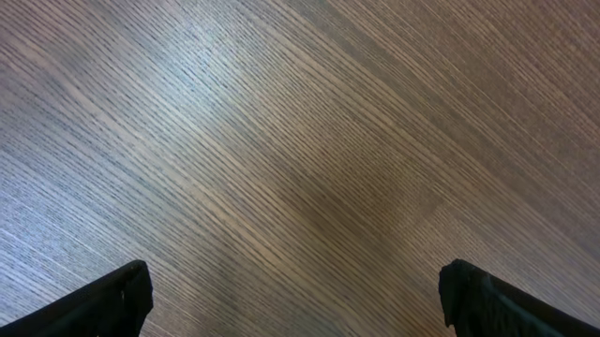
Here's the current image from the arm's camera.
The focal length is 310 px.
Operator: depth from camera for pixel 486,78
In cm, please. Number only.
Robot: 18.4
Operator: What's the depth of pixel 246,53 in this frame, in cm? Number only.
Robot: 16.7
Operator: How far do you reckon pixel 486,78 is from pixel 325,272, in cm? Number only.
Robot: 15.3
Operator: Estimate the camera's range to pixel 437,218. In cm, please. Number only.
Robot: 18.7
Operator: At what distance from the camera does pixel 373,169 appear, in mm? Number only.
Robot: 180
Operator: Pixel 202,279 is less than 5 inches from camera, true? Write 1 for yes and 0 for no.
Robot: 0
